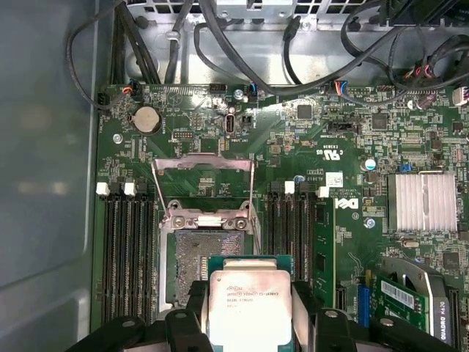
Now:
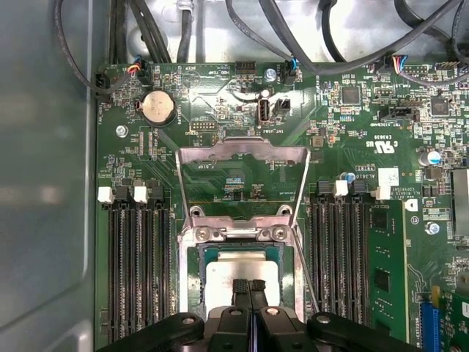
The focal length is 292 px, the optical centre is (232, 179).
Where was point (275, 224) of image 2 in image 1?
[236, 216]
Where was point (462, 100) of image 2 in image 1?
[398, 117]
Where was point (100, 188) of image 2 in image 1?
[98, 184]
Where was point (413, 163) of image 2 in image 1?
[355, 169]
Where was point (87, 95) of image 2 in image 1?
[91, 109]
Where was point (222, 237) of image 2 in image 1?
[195, 226]
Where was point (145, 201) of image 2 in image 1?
[133, 194]
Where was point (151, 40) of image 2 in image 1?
[144, 64]
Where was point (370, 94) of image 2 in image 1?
[321, 111]
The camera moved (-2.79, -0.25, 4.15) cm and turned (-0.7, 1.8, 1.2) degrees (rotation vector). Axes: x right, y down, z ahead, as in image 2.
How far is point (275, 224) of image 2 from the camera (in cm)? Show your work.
In image 1: (236, 216)
Lens distortion: small
Corrected for the turn = (236, 216) rotated by (0.7, -1.8, -1.2) degrees = (228, 212)
Shift in x = 228 - 275 = -47 px
Pixels from centre = 228 - 232 = -4 px
Depth = (focal length * move right - pixels from centre * move ahead) / shift = (292 * (-2.79) - (-4) * 4.15) / (-47) = (-814.68 - (-16.6)) / (-47) = -798.08 / (-47) = 17.0 cm
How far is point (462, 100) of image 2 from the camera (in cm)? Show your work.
In image 1: (398, 117)
Lens distortion: small
Corrected for the turn = (398, 117) rotated by (0.7, -1.8, -1.2) degrees = (385, 111)
Shift in x = 385 - 462 = -77 px
Pixels from centre = 385 - 232 = 153 px
Depth = (focal length * move right - pixels from centre * move ahead) / shift = (292 * (-2.79) - 153 * 4.15) / (-77) = (-814.68 - 634.95) / (-77) = -1449.63 / (-77) = 18.8 cm
